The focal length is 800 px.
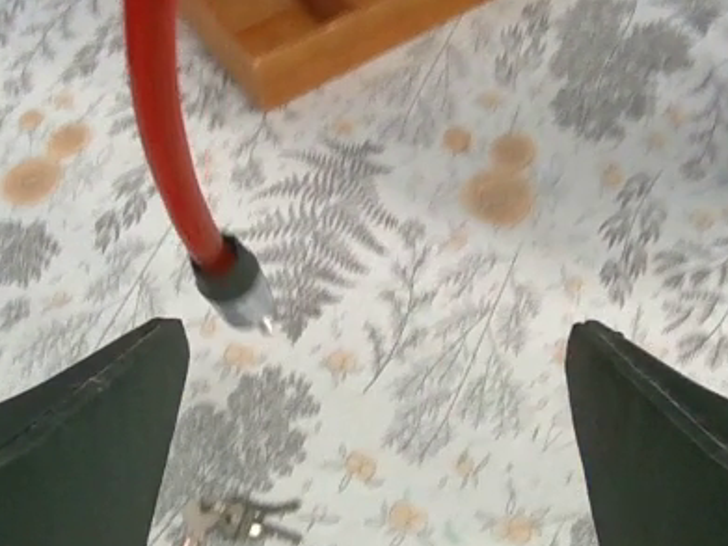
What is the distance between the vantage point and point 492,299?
1.575 ft

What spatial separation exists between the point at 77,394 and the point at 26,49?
1.928 feet

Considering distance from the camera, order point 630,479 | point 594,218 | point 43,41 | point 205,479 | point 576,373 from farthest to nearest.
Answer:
point 43,41 > point 594,218 > point 205,479 > point 576,373 > point 630,479

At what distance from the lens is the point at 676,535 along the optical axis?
9.6cm

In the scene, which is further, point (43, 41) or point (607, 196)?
point (43, 41)

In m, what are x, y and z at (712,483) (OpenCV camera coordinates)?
(0.037, 0.022, 0.084)

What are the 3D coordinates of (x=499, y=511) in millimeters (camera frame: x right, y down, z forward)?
(70, 122, 415)

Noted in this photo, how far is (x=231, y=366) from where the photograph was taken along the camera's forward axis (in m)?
0.47

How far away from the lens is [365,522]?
0.41 meters

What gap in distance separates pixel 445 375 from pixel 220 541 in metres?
0.15

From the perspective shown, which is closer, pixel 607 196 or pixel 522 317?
pixel 522 317

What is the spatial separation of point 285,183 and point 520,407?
0.21 meters

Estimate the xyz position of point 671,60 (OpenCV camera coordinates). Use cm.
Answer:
(22.9, -15.8, 58.0)

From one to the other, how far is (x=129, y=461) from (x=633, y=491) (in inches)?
2.85

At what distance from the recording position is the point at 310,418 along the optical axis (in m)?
0.45

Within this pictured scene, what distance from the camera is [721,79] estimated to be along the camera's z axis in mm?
567

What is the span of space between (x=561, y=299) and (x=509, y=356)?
0.05 meters

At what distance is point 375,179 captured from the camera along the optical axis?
533 mm

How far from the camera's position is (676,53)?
58.3 cm

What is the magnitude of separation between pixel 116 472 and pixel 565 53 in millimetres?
544

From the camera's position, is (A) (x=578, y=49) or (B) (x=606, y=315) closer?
(B) (x=606, y=315)

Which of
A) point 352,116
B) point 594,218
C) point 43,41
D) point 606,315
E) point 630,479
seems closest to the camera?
point 630,479

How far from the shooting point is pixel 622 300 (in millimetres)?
476
